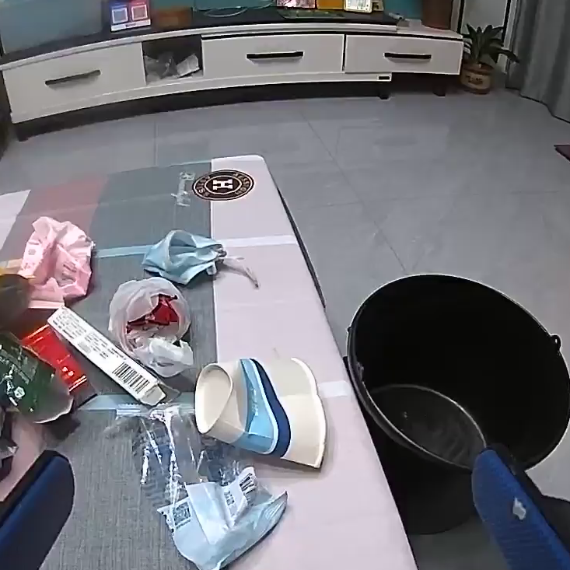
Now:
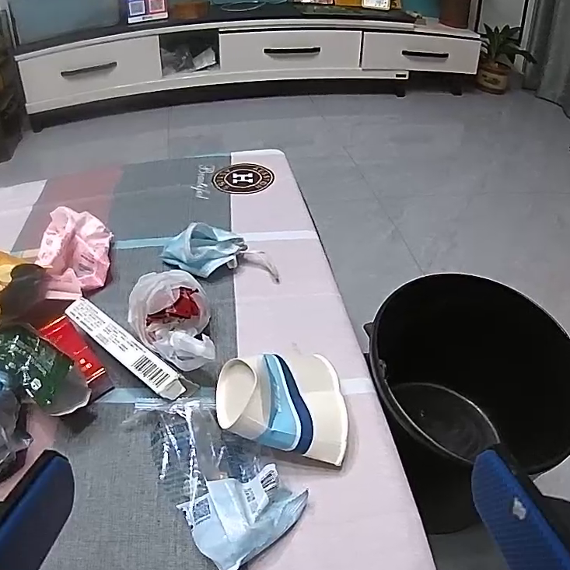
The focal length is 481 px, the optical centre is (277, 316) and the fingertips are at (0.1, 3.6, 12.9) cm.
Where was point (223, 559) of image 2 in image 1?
[204, 562]
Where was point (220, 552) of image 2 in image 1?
[201, 555]
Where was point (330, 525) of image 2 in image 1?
[310, 527]
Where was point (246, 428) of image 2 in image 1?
[224, 433]
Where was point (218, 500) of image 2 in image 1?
[197, 503]
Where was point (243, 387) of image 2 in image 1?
[219, 392]
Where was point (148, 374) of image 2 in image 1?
[129, 381]
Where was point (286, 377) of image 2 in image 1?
[263, 381]
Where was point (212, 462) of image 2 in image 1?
[192, 466]
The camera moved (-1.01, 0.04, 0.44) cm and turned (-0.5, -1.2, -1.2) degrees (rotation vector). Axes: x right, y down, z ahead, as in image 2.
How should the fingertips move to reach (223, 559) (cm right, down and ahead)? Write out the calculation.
In image 1: (204, 562)
Lens distortion: too large to triangulate
Depth: about 27.8 cm
Right of the camera: about -3.5 cm
Down from the camera: about 15.6 cm
Offset = (right, down, depth) - fingertips = (-3.5, 15.6, 27.8) - (0.1, 3.6, 12.9) = (-3.6, 12.0, 14.9) cm
Is that point where the fingertips would close? no
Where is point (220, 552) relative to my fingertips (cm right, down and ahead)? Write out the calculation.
In image 1: (201, 555)
Lens distortion: too large to triangulate
Depth: about 27.9 cm
Right of the camera: about -3.7 cm
Down from the camera: about 15.1 cm
Offset = (right, down, depth) - fingertips = (-3.7, 15.1, 27.9) - (0.1, 3.6, 12.9) = (-3.8, 11.5, 15.0) cm
Is that point where the fingertips would close? no
